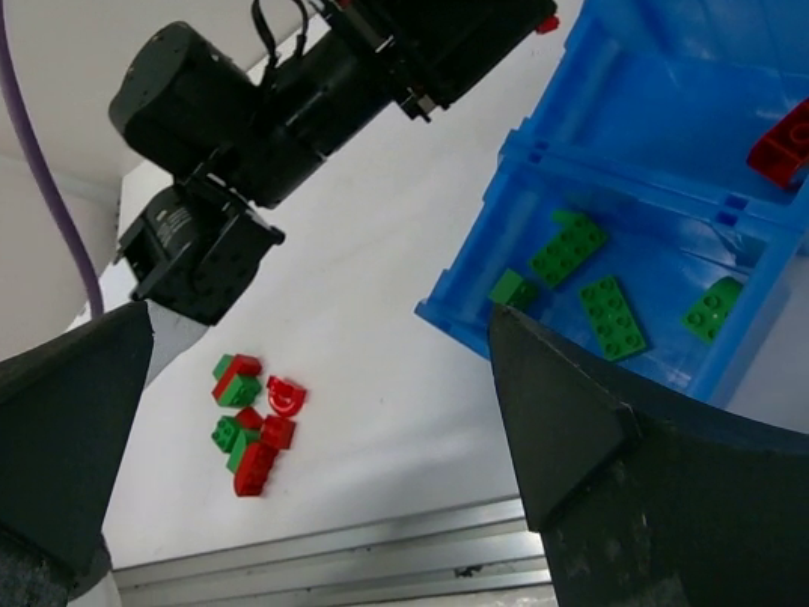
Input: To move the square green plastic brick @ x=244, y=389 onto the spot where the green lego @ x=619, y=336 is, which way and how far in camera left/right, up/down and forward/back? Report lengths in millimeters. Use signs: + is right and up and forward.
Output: [+329, +103, -255]
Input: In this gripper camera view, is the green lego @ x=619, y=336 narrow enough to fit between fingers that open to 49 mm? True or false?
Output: true
